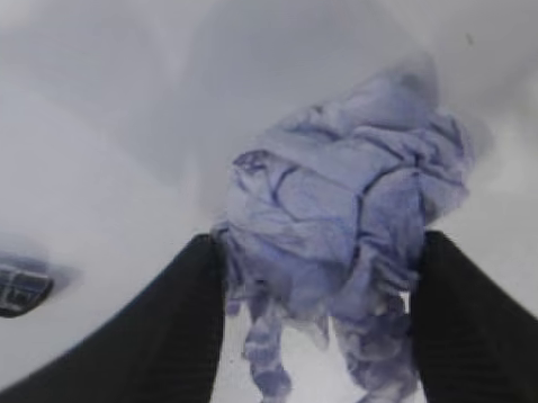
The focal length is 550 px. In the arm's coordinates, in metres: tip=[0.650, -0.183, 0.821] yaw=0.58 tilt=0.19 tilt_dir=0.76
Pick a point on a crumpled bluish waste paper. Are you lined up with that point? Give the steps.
Crumpled bluish waste paper: pixel (340, 205)
Going straight down, the gripper lands at: (314, 248)
Offset right in the picture ≈ 0.003 m
Offset up in the picture ≈ 0.016 m
Picture right, in the arm's axes = (cos(yaw), sin(yaw)) = (cos(0.58), sin(0.58)) = (0.836, 0.548)
Picture up, in the arm's axes = (-sin(yaw), cos(yaw)) = (-0.548, 0.836)
Move = offset right · picture right + offset up · picture up = 0.003 · (0.836, 0.548) + 0.016 · (-0.548, 0.836) = (-0.006, 0.015) m
New position = tip + move = (0.650, -0.183) + (-0.006, 0.015) = (0.644, -0.168) m
Length of the move = √((-0.006)² + 0.015²) = 0.016 m
Lined up (within 0.02 m)? 0.016 < 0.02, so yes
